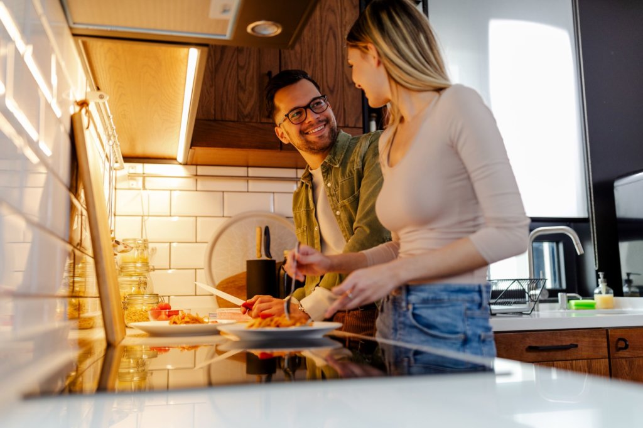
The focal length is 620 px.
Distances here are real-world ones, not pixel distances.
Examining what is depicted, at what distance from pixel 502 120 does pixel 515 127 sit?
7cm

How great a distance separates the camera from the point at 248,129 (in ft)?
7.16

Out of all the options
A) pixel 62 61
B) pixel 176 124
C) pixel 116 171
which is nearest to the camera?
pixel 62 61

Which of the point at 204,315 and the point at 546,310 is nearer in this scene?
the point at 204,315

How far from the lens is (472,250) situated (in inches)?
37.5

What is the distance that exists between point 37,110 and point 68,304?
389mm

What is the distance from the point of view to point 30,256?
2.53 feet

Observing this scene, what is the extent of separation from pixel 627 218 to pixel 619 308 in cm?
39

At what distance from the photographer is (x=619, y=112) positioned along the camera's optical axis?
2.96 metres

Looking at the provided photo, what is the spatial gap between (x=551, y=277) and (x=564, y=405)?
8.34ft

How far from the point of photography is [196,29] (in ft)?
3.65

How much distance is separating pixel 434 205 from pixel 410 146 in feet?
0.38

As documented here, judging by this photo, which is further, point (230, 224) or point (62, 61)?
point (230, 224)

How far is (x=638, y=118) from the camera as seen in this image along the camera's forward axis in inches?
116

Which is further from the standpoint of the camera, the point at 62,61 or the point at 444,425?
the point at 62,61

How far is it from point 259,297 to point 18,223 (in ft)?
2.84

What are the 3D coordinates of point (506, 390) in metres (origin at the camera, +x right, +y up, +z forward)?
(0.14, -0.13, 0.46)

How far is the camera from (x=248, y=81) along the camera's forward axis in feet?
7.29

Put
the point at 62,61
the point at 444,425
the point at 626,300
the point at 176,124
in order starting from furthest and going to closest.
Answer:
the point at 626,300, the point at 176,124, the point at 62,61, the point at 444,425

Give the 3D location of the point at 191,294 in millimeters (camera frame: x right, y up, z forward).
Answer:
(-497, -309, 2385)

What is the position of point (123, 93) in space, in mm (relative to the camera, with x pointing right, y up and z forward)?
(-464, 283, 1455)

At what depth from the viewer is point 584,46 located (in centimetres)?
298

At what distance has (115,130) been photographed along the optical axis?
5.59ft
